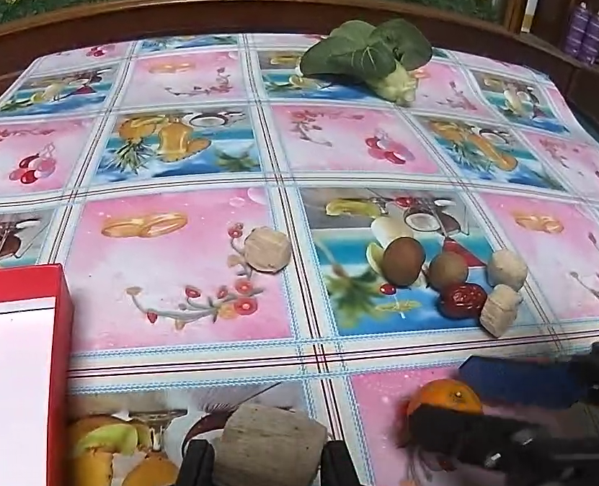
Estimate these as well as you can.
Ranking the spot at x=67, y=186 and the spot at x=61, y=37 by distance from the camera, which comes out farther? Answer: The spot at x=61, y=37 sits farther back.
depth of the spot at x=92, y=239
Give it in centimeters. Answer: About 25.1 cm.
Which is the far one, the spot at x=515, y=245 or the spot at x=582, y=434? Answer: The more distant is the spot at x=515, y=245.
which one is more distant the spot at x=111, y=189 or the spot at x=403, y=16 Answer: I'd go with the spot at x=403, y=16.
